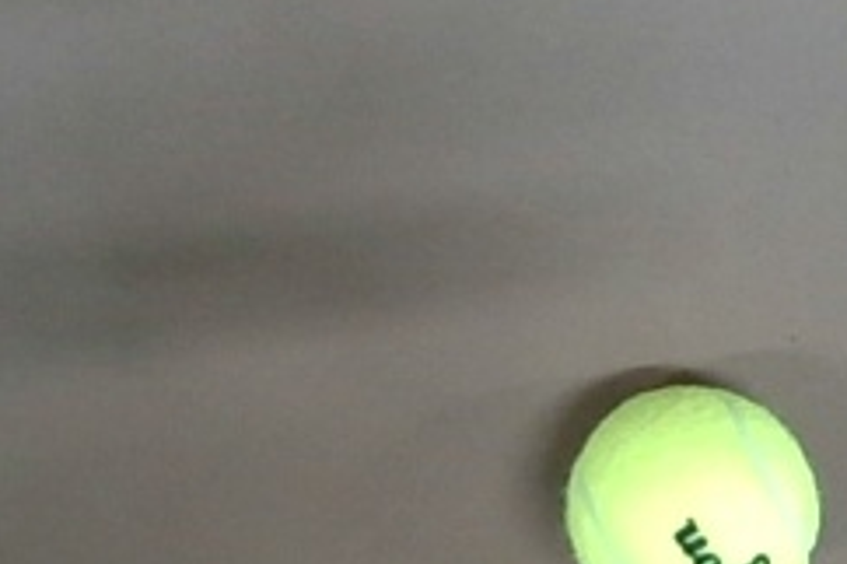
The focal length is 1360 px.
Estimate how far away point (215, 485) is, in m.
0.407
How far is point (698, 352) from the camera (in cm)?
39.4
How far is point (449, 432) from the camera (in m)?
0.402
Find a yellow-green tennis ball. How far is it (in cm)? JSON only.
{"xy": [698, 509], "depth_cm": 34.5}
